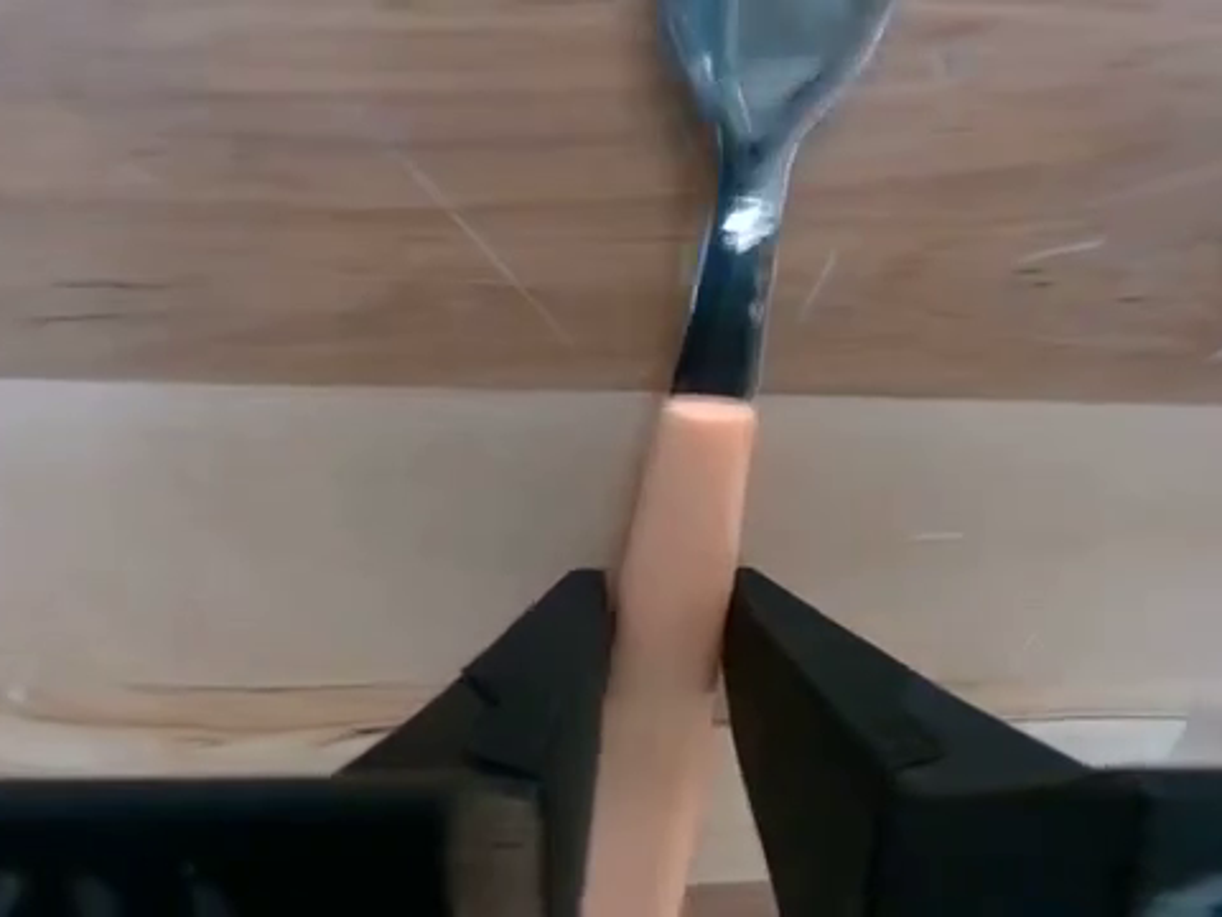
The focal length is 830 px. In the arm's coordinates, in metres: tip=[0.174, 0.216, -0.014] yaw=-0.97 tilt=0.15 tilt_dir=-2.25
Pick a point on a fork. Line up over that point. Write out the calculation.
Fork: at (683, 551)
Spot straight below the gripper: (669, 603)
Error right in the picture ≈ 0.001 m
Error up in the picture ≈ 0.012 m
Picture right, in the arm's axes = (cos(yaw), sin(yaw)) = (cos(-0.97), sin(-0.97)) = (0.565, -0.825)
Picture up, in the arm's axes = (-sin(yaw), cos(yaw)) = (0.825, 0.565)
Move = error right · picture right + error up · picture up = 0.001 · (0.565, -0.825) + 0.012 · (0.825, 0.565) = (0.010, 0.006) m
Goal = tip + move = (0.174, 0.216) + (0.010, 0.006) = (0.184, 0.222) m
Length of the move = √(0.010² + 0.006²) = 0.012 m
Lined up already (within 0.02 m)? 0.012 < 0.02, so yes
